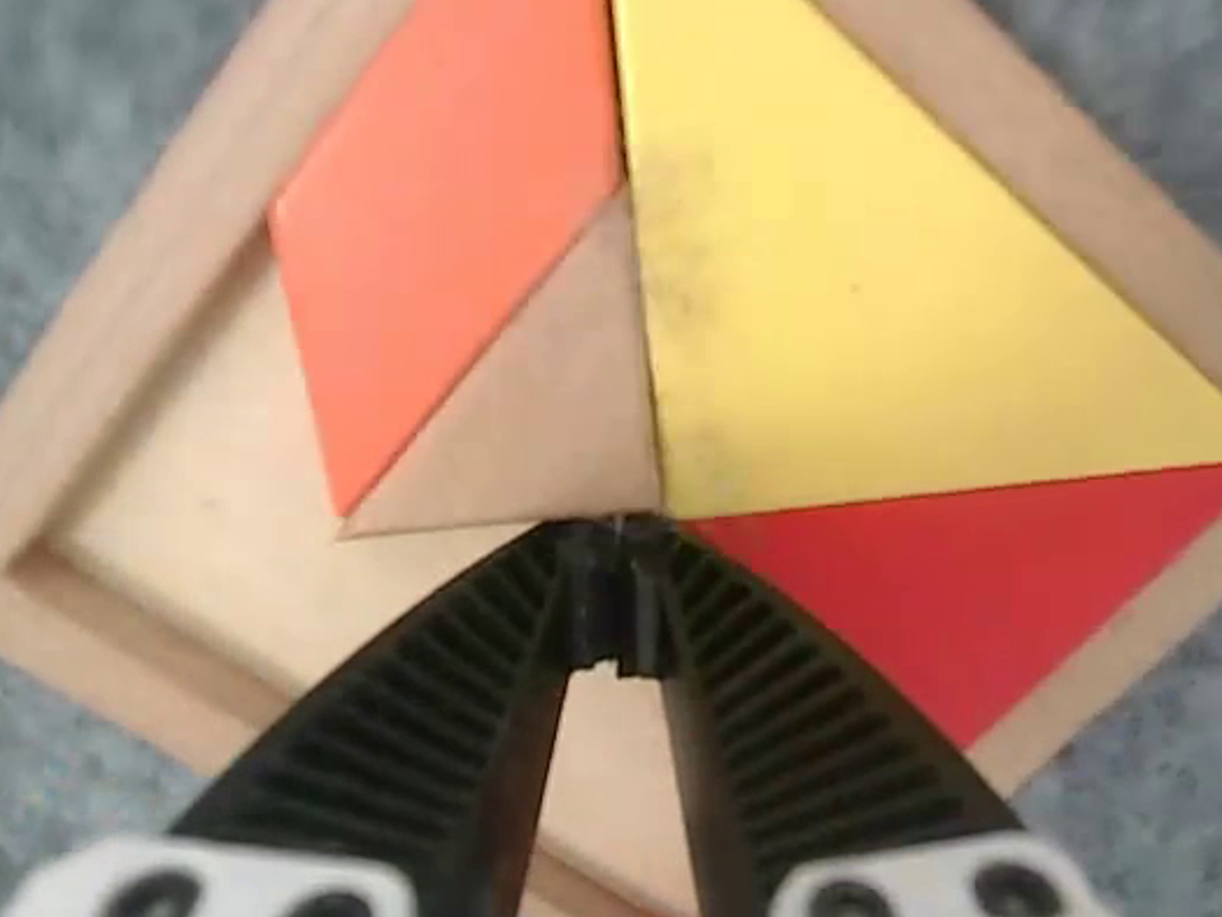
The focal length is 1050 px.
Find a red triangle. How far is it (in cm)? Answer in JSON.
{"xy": [964, 589], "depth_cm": 12.4}
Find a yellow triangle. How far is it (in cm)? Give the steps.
Pixel: (871, 327)
Endpoints: (659, 426), (940, 130)
Size in the image = sqrt((940 - 659)^2 + (426 - 130)^2) = 408 px
Actual size: about 4.3 cm
Distance from the camera = focal length * actual size / size in the image = 1050 * 4.3 / 408 = 11.1 cm
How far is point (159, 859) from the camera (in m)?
0.073
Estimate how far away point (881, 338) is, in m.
0.113
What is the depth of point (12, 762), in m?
0.138
